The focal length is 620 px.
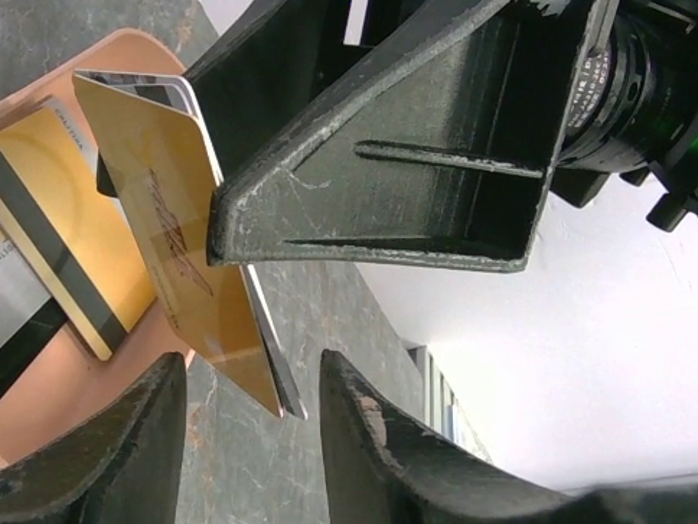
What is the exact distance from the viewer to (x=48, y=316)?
0.654 feet

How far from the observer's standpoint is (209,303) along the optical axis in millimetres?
146

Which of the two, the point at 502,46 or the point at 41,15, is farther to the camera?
the point at 41,15

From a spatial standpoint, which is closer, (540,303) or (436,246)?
(436,246)

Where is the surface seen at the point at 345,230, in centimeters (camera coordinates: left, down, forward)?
(0.1, -0.7, 13.9)

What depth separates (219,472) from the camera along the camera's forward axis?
0.901 feet

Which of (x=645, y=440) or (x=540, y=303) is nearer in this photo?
(x=540, y=303)

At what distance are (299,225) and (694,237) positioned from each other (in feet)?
1.636

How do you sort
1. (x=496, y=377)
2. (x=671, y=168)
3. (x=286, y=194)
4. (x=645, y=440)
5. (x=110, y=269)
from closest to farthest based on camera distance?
(x=286, y=194) < (x=110, y=269) < (x=671, y=168) < (x=496, y=377) < (x=645, y=440)

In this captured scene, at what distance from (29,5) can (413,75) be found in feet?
0.654

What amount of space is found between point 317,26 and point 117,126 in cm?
8.4

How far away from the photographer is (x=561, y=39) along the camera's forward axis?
151 mm

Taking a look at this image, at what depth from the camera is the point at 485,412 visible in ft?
2.306

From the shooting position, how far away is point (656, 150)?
25.5 centimetres

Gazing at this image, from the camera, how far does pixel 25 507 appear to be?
5.7 cm

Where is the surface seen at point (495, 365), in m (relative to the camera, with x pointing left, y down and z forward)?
(-0.145, 0.106, 0.656)

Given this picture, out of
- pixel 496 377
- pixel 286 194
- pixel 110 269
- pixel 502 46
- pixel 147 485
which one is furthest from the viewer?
pixel 496 377

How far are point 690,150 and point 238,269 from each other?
18.9 centimetres

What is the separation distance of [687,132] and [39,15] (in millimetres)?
262

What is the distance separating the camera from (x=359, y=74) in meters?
0.133

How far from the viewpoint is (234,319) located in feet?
0.467

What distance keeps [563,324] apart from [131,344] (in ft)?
1.551

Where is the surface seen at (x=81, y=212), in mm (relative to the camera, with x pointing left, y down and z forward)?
(102, -19, 226)
